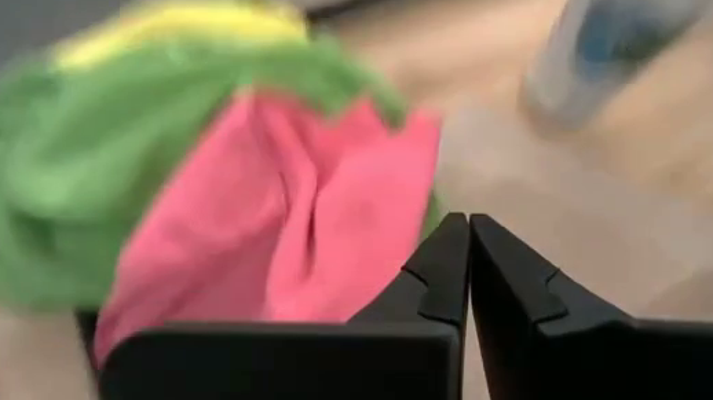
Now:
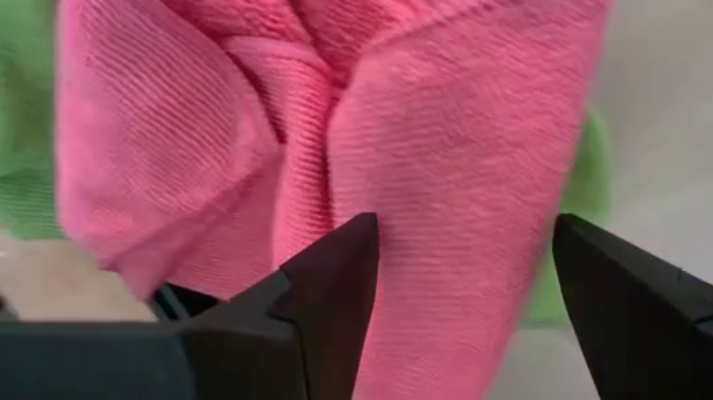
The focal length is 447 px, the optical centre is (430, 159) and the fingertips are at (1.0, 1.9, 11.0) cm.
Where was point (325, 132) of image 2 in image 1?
[314, 201]
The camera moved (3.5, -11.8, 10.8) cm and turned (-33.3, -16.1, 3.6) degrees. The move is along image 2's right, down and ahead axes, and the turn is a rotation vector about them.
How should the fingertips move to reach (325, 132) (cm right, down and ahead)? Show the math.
Same point in image 1: (314, 201)
Lens distortion: small
Without the rotation = (314, 201) rotated by (33.3, 16.1, -3.6) degrees = (434, -72)
Parallax in y = -72 - 132 = -204 px
Pixels from centre = -72 - 159 = -231 px
Depth = (focal length × move down - pixels from centre × move ahead) / parallax = (447 × (-11.8) - (-231) × 10.8) / (-204) = (-5274.6 - (-2494.8)) / (-204) = -2779.8 / (-204) = 13.6 cm
Right of the camera = (x - centre x) × depth / focal length = (325 - 430) × 13.6 / 447 = -3.2 cm
Down from the camera = (y - centre y) × depth / focal length = (132 - 159) × 13.6 / 447 = -0.8 cm
From the fingertips = (right, down, depth) - fingertips = (-3.2, -0.8, 13.6) - (1.0, 1.9, 11.0) = (-4.2, -2.7, 2.6) cm
Between the fingers? no
